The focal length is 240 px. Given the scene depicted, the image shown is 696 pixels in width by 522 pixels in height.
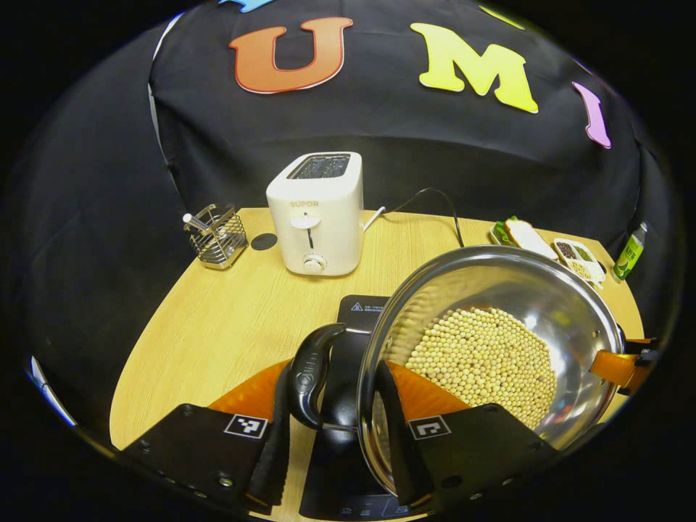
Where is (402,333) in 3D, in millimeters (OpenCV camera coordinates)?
(42, 64, 168)

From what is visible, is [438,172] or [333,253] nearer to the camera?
[333,253]

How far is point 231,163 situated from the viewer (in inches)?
19.54

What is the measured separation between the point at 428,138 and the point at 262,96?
400mm

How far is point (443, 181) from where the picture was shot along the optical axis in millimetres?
510

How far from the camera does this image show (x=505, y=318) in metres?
0.191

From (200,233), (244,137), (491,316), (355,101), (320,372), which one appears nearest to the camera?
(320,372)

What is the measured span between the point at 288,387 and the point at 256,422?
43 mm

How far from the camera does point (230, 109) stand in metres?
0.388

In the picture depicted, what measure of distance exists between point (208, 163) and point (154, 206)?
0.207 metres

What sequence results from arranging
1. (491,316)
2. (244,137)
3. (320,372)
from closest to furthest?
1. (320,372)
2. (491,316)
3. (244,137)

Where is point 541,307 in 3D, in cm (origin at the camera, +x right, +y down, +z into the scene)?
(20.8, 5.5, 17.9)

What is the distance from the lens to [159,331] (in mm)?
251

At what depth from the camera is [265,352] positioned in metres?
0.248

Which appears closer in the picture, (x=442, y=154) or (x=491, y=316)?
(x=491, y=316)

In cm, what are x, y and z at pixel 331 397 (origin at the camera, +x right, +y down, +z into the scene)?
(-1.4, 13.3, 16.6)

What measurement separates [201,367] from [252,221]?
36.7cm

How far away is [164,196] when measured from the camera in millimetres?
479

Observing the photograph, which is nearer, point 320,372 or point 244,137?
point 320,372

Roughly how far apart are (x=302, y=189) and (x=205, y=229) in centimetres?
16.9

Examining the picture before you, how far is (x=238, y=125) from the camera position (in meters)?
0.425

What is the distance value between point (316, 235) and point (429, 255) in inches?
8.32

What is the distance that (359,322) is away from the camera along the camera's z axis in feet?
0.777
